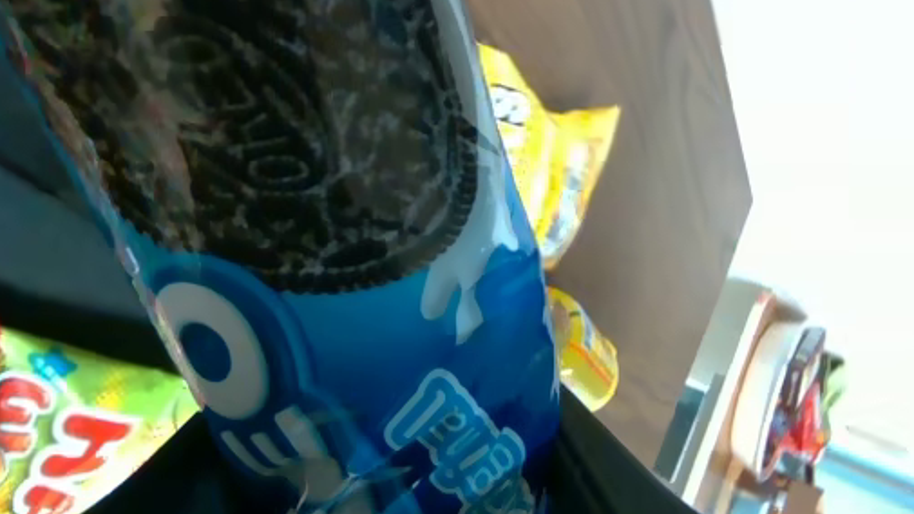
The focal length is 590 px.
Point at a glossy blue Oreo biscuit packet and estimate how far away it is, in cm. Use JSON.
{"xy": [223, 6], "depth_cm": 5.0}
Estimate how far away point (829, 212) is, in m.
0.72
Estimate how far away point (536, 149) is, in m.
0.27
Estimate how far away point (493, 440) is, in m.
0.07
